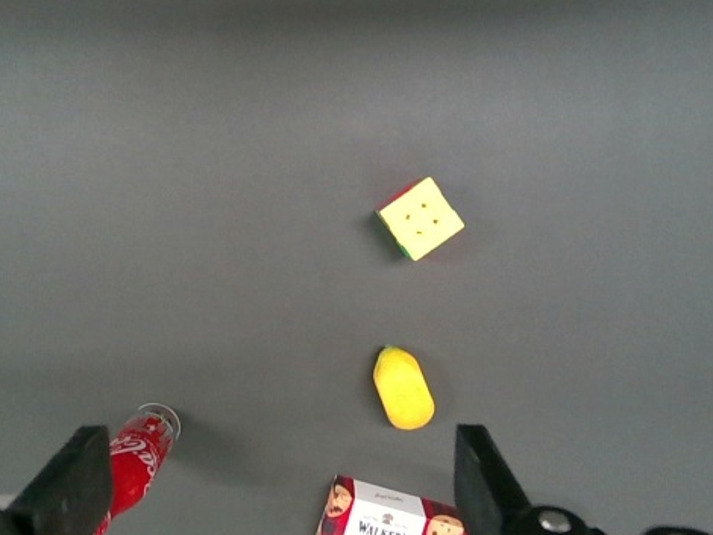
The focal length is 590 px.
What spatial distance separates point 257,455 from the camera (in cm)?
61.4

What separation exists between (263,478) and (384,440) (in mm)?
133

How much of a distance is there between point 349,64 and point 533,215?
0.240 m

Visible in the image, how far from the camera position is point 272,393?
607 millimetres

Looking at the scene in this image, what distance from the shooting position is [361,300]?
1.974 feet

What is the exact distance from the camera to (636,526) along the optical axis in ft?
2.152

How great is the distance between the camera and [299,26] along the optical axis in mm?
563

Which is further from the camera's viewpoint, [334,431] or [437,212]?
[334,431]

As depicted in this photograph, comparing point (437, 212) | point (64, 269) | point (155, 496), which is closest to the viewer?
point (437, 212)

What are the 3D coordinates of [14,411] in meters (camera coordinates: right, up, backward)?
(-0.356, -0.151, -0.589)

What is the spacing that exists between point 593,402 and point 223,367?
386mm

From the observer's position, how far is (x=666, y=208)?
614 millimetres

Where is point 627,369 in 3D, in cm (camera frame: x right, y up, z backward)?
(28.0, -10.5, -63.2)

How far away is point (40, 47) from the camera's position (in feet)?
1.791

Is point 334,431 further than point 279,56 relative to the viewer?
Yes

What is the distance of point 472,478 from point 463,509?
1.6 cm

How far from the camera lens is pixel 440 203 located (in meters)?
0.537

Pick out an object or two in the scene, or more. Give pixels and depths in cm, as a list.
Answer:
- bottle (134, 466): 49.2 cm
